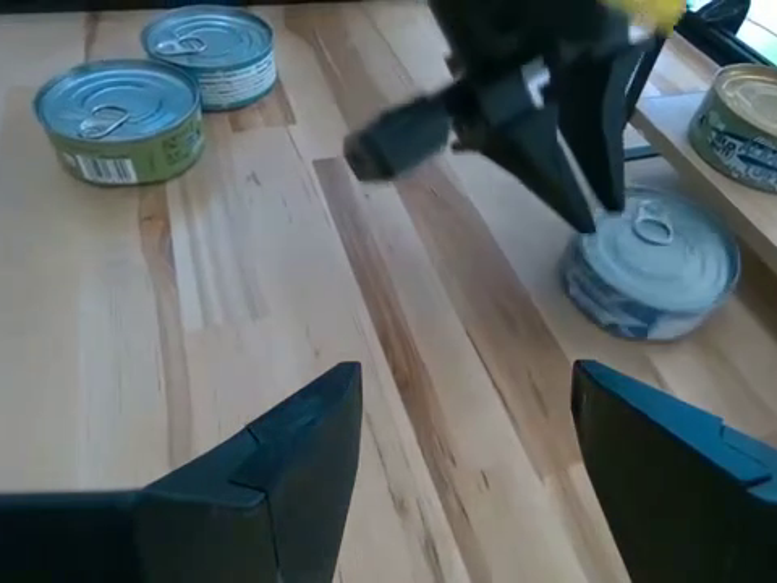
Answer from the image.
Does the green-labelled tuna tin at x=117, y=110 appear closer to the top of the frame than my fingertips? Yes
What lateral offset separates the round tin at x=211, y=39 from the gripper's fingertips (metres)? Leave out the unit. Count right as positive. -0.157
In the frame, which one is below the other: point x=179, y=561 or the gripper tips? Point x=179, y=561
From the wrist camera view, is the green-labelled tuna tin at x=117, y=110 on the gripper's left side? Yes
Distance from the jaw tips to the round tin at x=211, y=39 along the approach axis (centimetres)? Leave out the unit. 29.8
